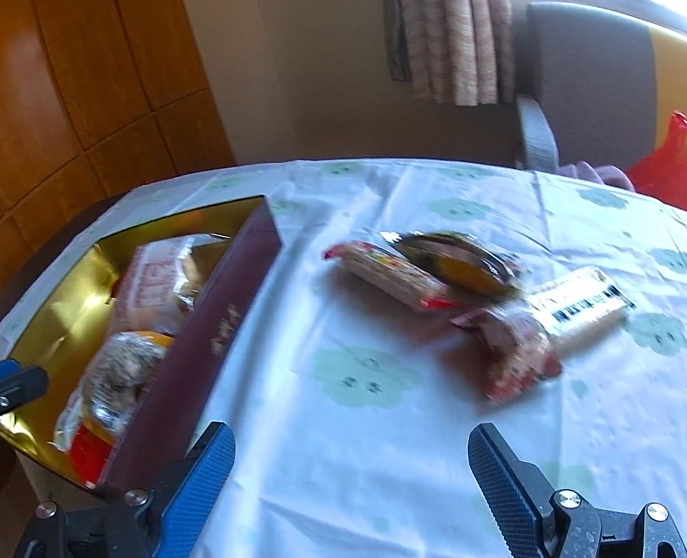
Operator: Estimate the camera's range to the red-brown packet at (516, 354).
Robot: 169 mm
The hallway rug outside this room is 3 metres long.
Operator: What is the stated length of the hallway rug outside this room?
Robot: The hallway rug is stated to be 3 metres long.
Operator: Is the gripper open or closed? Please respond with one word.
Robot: Open
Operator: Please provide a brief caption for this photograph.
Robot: Wrapped snacks on a covered table
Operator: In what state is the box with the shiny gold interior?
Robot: Open and partly filled
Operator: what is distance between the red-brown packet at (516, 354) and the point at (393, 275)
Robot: 102 mm
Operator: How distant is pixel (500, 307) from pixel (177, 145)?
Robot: 1679 mm
